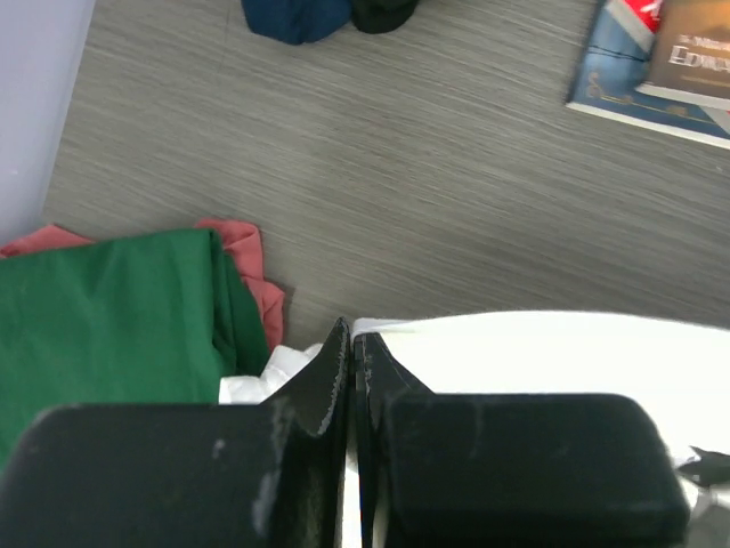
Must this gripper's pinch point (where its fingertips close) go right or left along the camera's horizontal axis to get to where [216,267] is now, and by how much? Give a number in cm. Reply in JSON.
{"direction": "left", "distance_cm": 10.9}

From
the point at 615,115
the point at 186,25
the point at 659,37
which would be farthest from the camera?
the point at 186,25

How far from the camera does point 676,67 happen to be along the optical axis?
0.950ft

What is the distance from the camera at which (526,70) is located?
344 mm

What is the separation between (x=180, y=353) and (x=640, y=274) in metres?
0.359

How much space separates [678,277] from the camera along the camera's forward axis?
351 mm

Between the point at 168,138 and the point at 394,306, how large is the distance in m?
0.238

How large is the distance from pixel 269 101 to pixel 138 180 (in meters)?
0.134

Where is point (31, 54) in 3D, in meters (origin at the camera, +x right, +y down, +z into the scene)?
(-0.268, -0.178, 0.355)

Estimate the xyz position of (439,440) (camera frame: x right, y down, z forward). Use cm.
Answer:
(0.5, 1.2, 3.2)

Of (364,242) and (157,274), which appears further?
(364,242)

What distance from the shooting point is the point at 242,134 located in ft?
1.219

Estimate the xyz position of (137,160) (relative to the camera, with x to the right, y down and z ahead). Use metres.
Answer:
(-0.197, -0.100, 0.383)

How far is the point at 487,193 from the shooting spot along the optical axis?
14.08 inches

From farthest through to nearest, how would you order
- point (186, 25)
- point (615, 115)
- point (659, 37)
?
point (186, 25)
point (615, 115)
point (659, 37)

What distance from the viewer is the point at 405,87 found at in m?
0.355

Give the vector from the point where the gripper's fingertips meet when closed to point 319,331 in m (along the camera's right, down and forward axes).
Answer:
(-0.036, 0.029, 0.235)

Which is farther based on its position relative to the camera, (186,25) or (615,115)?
(186,25)

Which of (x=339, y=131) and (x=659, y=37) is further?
(x=339, y=131)

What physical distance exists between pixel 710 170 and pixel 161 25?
17.84 inches

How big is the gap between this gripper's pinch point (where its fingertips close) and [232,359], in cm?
20.6

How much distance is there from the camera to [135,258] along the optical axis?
0.340 meters

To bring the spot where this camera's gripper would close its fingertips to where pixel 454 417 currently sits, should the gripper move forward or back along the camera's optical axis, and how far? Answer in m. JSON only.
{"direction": "back", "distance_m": 0.116}

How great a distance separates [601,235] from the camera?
1.157 ft

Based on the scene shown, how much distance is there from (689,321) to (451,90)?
0.867 ft

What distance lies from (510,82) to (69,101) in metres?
0.371

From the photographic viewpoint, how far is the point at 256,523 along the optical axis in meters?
0.029
